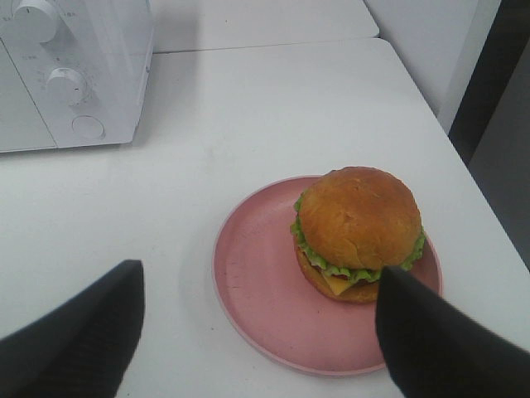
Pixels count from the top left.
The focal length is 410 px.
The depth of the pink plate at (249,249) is 40.9 centimeters.
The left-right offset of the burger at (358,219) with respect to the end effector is 7.1 centimeters right.
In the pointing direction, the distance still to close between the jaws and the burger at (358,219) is 19.1 centimeters.
